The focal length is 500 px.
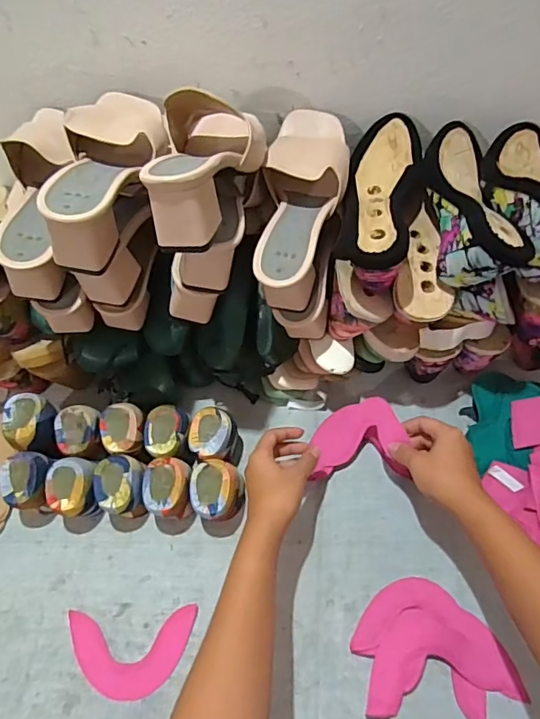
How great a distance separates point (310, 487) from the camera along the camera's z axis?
0.578 meters

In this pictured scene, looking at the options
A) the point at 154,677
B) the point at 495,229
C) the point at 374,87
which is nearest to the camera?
the point at 495,229

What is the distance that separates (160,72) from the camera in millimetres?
535

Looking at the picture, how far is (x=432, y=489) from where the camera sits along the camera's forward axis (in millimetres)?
469

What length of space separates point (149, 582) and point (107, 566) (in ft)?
0.174

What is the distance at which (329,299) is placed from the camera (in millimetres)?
565

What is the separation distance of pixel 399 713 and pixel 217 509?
0.832 feet

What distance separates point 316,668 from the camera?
1.604 feet

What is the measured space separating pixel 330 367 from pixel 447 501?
7.37 inches

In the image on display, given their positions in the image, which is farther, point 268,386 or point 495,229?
point 268,386

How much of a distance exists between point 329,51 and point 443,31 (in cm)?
11.4

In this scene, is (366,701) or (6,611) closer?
(366,701)

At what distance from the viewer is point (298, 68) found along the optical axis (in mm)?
533

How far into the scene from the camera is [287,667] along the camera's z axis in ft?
1.591

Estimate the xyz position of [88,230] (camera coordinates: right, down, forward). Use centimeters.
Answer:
(-14.6, -10.4, 40.3)

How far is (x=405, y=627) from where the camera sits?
1.623 feet

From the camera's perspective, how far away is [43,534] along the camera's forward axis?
0.574 m

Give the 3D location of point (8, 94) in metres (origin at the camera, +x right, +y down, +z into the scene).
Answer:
(-0.289, -0.293, 0.551)

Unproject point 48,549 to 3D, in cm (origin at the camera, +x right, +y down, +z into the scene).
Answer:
(-25.0, 21.5, 56.5)

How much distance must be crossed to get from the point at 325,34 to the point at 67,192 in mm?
310

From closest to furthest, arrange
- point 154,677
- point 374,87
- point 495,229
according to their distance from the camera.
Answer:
point 495,229
point 154,677
point 374,87

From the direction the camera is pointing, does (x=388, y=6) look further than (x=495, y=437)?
No

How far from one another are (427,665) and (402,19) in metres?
0.633
